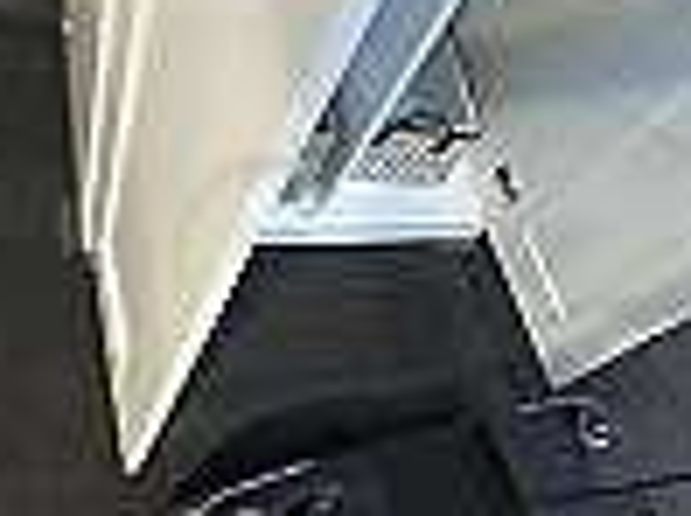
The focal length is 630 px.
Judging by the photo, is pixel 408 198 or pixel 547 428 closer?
pixel 547 428

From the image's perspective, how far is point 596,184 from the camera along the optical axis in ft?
3.44

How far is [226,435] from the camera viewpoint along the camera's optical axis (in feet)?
3.34

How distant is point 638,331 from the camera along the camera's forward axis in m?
1.00

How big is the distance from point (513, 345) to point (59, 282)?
86.2 cm

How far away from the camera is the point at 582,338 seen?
1127 mm

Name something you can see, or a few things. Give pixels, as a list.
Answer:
- open doors [205, 163]

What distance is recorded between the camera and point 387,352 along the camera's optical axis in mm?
1196

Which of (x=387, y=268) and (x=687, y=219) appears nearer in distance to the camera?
(x=687, y=219)

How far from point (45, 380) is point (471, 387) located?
735 millimetres

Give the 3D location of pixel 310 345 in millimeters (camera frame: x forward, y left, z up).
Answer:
(1146, 60, -157)

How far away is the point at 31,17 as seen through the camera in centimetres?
125.1

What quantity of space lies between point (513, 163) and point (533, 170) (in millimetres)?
66

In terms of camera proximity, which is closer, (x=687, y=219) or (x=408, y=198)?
(x=687, y=219)

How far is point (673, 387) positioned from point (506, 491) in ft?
2.54

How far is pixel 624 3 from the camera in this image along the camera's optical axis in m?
0.95

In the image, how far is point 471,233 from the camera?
1.38 meters

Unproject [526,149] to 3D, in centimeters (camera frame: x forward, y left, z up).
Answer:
(120.4, -36.0, 21.5)
